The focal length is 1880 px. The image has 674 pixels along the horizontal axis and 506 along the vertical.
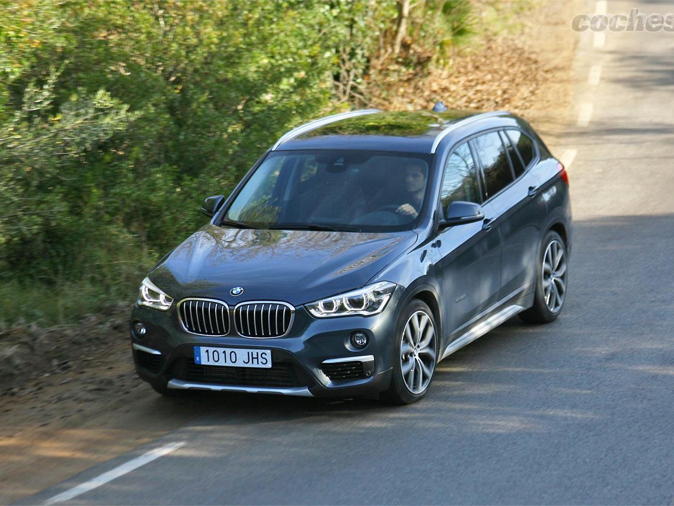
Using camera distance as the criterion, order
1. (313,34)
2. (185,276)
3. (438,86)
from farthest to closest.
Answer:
(438,86), (313,34), (185,276)

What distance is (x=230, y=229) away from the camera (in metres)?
14.0

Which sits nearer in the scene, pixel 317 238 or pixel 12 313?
pixel 317 238

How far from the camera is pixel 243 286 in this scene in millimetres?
11946

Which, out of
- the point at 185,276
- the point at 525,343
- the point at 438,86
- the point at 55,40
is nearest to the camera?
the point at 185,276

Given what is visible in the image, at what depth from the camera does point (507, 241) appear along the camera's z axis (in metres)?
14.8

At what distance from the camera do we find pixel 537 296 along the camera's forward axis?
15771mm

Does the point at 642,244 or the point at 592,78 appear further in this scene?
the point at 592,78

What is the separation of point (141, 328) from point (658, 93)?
26.3 meters

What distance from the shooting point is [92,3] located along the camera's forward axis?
20723mm

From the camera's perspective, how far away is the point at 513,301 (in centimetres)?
1514

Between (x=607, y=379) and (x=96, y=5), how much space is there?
371 inches

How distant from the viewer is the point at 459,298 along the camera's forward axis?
44.4ft

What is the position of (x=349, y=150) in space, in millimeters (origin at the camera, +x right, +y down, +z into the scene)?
(96, -790, 14467)

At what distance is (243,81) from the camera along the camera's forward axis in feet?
73.5

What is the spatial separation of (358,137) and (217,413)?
319 centimetres

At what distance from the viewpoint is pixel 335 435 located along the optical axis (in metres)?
11.6

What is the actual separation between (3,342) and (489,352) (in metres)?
3.81

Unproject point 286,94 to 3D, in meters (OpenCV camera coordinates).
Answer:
(-0.63, -1.97, 23.35)

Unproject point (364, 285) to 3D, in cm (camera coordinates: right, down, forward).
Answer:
(17, 20, 1189)

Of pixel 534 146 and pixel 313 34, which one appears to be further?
pixel 313 34

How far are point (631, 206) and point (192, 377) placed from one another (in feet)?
42.8

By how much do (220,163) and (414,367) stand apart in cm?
907
